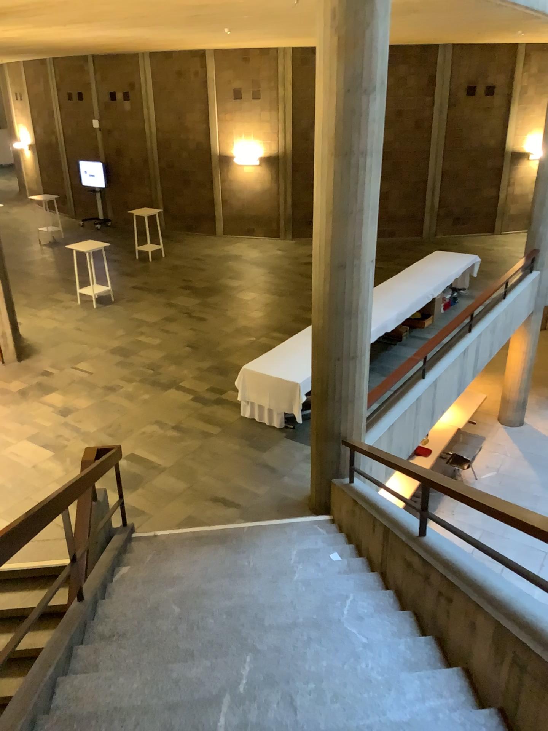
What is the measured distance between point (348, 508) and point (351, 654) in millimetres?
1786

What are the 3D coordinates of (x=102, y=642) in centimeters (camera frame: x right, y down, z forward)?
(-93, 156, 332)

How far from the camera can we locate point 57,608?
3.47m

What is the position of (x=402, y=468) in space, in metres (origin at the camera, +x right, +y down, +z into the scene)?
(0.73, 0.62, 3.42)

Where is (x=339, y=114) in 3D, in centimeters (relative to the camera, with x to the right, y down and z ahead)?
(50, -180, 452)

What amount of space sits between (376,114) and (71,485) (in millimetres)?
3419

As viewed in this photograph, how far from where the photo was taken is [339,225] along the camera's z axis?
15.7 ft

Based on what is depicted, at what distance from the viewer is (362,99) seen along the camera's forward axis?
14.8 ft

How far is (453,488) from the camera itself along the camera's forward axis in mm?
2879

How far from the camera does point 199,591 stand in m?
4.06

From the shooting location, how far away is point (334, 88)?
4480mm

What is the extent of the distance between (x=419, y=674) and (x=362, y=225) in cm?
315

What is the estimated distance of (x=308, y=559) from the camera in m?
4.59

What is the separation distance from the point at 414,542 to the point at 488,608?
3.04 feet

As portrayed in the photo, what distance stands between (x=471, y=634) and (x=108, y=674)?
1.73 metres

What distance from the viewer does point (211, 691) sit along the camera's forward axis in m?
2.76

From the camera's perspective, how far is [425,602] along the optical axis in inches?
130
